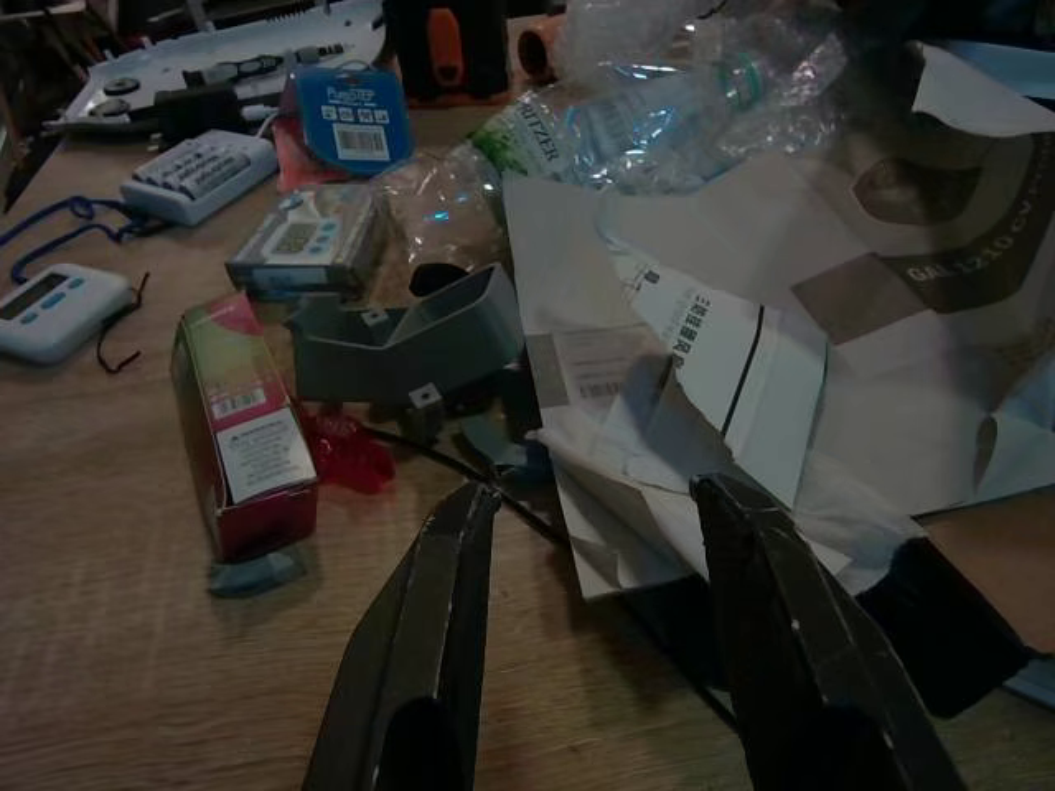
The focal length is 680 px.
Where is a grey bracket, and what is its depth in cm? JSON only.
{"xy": [412, 336], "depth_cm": 25.2}
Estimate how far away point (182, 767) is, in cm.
19.2
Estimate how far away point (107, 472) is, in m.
0.273
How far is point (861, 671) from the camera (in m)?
0.067
